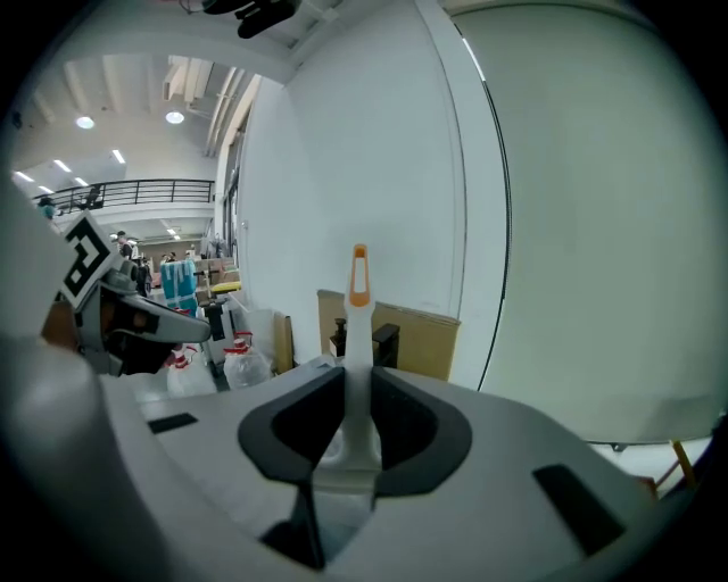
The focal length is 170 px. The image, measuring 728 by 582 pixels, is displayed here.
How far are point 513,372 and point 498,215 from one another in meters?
0.436

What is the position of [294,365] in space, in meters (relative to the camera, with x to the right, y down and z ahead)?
(-0.487, 0.550, 1.095)

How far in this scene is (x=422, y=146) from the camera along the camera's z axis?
1.331 feet

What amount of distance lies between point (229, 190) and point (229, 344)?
3979 millimetres

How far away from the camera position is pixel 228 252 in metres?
3.317

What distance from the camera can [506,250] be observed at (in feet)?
1.031

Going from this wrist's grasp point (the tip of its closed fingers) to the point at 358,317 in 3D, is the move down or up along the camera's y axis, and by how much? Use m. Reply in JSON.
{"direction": "up", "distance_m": 0.029}

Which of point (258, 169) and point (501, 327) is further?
point (258, 169)

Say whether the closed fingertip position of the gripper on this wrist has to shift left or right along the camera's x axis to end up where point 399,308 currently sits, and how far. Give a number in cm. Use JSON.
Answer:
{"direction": "right", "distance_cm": 11.7}

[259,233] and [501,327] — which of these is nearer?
[501,327]

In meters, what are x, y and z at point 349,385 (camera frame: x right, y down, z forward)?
(-0.009, 0.065, 0.103)

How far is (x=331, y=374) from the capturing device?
98 millimetres

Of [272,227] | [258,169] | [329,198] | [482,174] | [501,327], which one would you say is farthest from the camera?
[258,169]

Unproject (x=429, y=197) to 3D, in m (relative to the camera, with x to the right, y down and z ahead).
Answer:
(0.182, -0.249, 0.426)

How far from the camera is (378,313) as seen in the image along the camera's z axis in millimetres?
559

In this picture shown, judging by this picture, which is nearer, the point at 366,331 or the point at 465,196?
the point at 366,331

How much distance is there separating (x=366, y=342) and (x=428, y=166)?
1.680 feet

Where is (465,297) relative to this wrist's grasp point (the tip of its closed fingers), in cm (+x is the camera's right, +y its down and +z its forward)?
(25.8, -2.8, 27.8)

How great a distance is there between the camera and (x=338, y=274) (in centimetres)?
69.2

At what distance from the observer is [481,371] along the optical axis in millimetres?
367

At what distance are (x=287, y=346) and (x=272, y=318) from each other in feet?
0.770

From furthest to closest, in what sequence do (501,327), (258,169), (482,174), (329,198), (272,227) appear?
1. (258,169)
2. (272,227)
3. (329,198)
4. (501,327)
5. (482,174)

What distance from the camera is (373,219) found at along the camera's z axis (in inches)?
21.72

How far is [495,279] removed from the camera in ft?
1.097

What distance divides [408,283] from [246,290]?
1863mm

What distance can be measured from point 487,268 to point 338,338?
1.596 ft

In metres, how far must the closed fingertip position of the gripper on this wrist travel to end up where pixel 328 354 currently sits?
0.549
